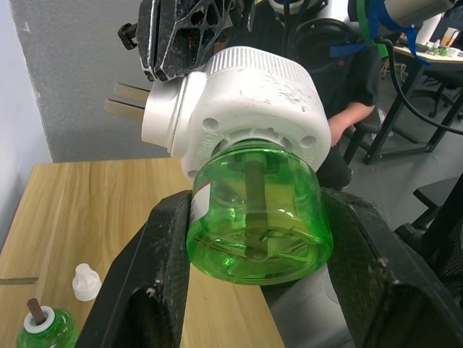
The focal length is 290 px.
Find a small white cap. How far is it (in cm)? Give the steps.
Location: (86, 281)
Edge pixels: (82, 300), (90, 268)
Size in the image = √((90 - 82)² + (300 - 268)²) = 33 px
True size ≈ 3.6 cm
Depth = focal length × true size / size in the image = 290 × 3.6 / 33 = 31.6 cm
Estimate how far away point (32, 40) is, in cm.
54.4
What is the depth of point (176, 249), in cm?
6.9
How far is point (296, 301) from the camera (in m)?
0.412
